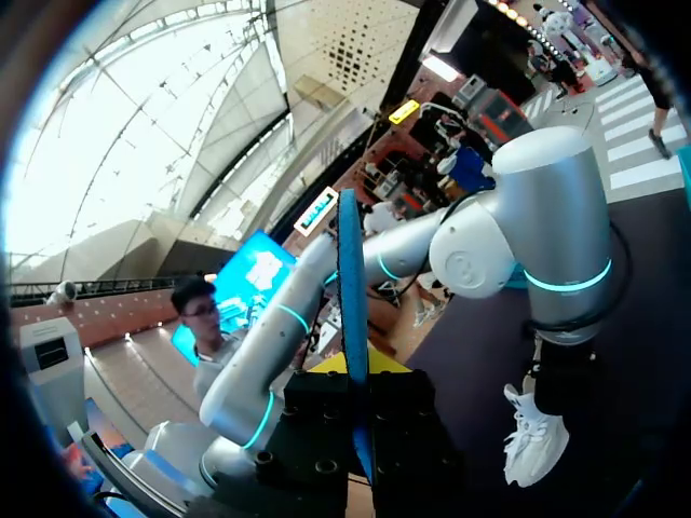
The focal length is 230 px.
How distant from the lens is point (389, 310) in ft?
10.358

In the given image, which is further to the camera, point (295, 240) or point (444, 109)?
point (295, 240)

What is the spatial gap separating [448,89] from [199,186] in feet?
21.823

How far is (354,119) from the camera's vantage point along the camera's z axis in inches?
225.15

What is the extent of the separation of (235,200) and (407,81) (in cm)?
577.4

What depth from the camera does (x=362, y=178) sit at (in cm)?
674.9

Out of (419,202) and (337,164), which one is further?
(337,164)

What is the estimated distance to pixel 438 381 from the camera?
2.186 ft

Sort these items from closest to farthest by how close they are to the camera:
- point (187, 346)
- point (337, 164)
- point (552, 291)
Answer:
point (552, 291) < point (187, 346) < point (337, 164)

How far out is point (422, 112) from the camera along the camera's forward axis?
15.163ft

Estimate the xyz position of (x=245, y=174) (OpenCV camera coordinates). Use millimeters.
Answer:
(-2963, -2349, 4995)

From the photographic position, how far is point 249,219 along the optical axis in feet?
19.071

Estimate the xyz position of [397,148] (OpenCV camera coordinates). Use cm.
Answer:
(113.7, -358.0, 624.9)

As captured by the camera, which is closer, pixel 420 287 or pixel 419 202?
pixel 420 287

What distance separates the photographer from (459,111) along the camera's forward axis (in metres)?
3.830

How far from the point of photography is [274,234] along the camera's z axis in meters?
6.753

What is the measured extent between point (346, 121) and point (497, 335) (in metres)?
6.689

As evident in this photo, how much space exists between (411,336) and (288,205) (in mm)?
5736

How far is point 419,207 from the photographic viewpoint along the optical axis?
5.052 m

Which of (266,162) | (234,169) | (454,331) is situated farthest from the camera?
(266,162)

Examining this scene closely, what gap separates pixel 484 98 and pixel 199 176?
5751mm

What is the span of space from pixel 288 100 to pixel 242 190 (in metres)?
2.731

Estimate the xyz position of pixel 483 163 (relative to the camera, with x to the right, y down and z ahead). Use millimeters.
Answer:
(2038, -1697, 3120)
